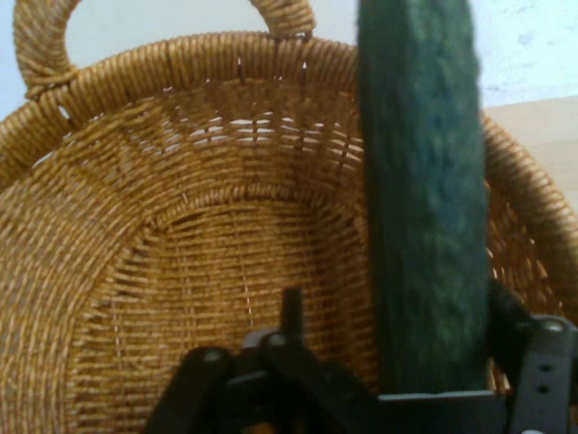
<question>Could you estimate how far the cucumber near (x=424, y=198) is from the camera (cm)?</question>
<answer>About 14 cm from the camera.</answer>
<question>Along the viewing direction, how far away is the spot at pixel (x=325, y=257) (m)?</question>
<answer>The spot at pixel (x=325, y=257) sits about 0.25 m away.</answer>
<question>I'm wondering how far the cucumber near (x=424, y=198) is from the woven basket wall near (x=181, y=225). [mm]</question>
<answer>Looks like 147 mm.</answer>
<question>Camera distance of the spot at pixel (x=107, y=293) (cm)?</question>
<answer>About 26 cm from the camera.</answer>
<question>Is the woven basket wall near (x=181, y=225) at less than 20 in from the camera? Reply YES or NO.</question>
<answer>YES</answer>
